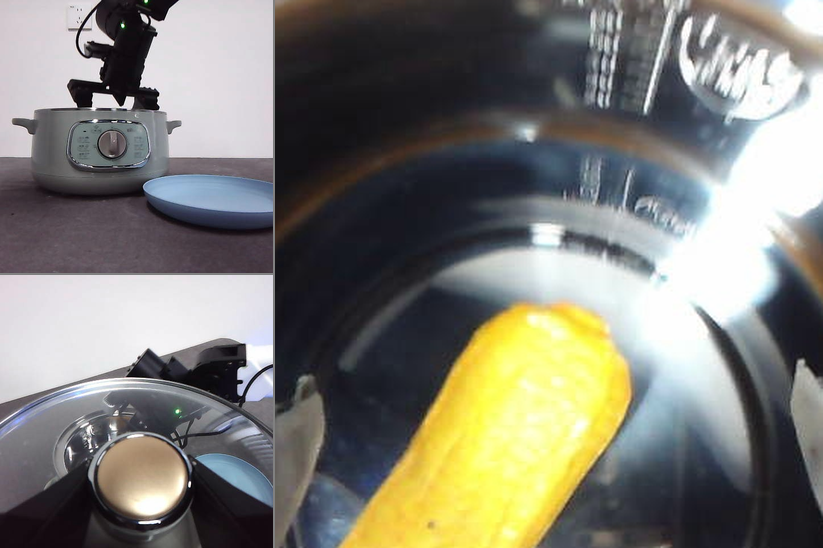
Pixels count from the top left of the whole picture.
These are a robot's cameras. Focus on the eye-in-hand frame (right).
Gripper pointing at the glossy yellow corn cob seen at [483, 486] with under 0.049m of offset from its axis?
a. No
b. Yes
b
